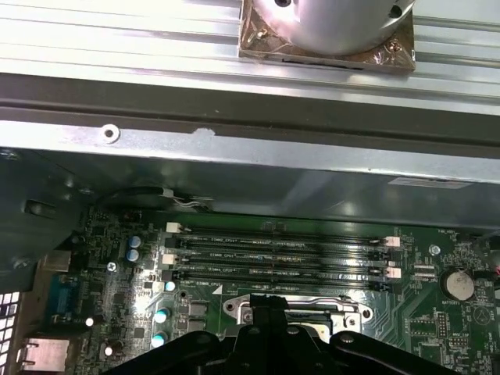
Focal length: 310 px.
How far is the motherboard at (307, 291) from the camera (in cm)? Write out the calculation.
True size ≈ 30.7 cm
Endpoints: (50, 291), (494, 291)
Size in the image = 494 − 50 = 444 px
Distance = focal length × true size / size in the image = 310 × 30.7 / 444 = 21.4 cm
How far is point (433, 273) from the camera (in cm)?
22.3
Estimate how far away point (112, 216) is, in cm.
22.0
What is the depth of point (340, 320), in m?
0.206
